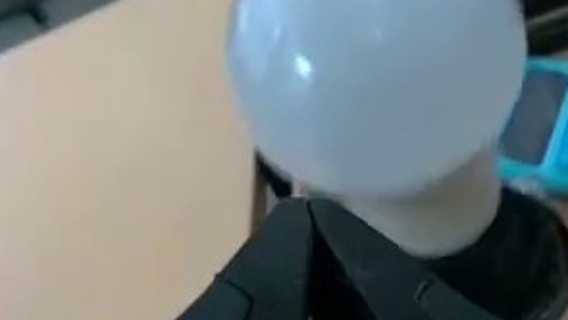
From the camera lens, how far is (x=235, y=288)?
2.83 inches

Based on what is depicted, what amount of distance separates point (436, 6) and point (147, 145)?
0.55 meters

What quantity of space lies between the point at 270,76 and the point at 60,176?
0.60 m

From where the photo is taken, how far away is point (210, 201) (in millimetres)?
539

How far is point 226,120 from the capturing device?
61.6 cm

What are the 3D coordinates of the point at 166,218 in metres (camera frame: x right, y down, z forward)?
(-0.104, 0.051, 0.551)

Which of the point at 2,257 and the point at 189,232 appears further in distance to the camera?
the point at 2,257

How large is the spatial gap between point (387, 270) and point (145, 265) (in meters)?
0.47

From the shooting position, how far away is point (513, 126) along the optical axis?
0.43 meters

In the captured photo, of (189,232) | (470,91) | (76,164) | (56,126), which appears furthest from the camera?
(56,126)

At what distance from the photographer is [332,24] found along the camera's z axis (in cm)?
12.1

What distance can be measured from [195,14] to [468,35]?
731 mm

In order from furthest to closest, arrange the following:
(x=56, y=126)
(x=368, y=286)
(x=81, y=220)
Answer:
(x=56, y=126) → (x=81, y=220) → (x=368, y=286)

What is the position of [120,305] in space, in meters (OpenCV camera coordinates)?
(-0.132, 0.116, 0.501)

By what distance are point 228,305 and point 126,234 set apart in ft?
1.68

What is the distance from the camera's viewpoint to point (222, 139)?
595mm

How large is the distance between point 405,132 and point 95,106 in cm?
68.6

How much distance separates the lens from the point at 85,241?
57.6 centimetres

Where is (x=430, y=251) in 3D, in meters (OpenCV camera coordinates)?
(0.039, 0.025, 0.174)

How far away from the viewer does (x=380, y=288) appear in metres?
0.07

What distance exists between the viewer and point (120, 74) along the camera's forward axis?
0.79 meters

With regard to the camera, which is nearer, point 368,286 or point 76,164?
point 368,286
